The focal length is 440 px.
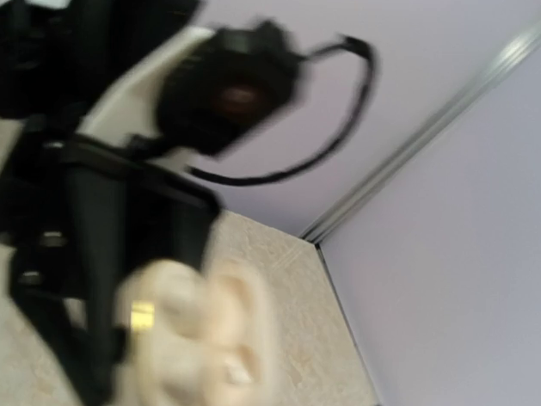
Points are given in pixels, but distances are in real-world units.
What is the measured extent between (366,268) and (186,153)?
0.758 metres

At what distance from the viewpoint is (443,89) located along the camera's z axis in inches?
32.47

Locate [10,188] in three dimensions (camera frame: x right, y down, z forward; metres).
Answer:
(-0.098, -0.005, 0.152)

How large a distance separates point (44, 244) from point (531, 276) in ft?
2.322

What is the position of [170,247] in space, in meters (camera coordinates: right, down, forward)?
(-0.038, 0.017, 0.163)

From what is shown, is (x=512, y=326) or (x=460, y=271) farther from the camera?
(x=460, y=271)

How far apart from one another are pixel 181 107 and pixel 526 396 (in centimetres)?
68.5

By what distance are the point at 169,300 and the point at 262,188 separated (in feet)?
2.564

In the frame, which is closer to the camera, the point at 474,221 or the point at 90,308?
the point at 90,308

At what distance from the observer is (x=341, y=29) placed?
67.7cm

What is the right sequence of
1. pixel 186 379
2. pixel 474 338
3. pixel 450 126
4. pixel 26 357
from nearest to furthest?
pixel 186 379
pixel 26 357
pixel 474 338
pixel 450 126

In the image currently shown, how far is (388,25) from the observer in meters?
0.692

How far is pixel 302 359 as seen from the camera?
673mm

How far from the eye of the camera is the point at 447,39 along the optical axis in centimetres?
74.0

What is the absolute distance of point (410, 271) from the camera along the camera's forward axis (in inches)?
32.02

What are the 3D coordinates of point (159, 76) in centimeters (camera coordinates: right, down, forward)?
(-4.1, -4.7, 15.6)

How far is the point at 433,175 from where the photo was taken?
847 millimetres

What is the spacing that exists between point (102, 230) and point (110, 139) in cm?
5.0

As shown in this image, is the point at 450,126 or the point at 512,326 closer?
the point at 512,326

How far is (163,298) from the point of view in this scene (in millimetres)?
118

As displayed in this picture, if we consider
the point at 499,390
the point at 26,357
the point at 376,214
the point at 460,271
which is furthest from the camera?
the point at 376,214

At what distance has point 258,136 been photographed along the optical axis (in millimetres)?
794

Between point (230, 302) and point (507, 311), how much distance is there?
0.667 metres
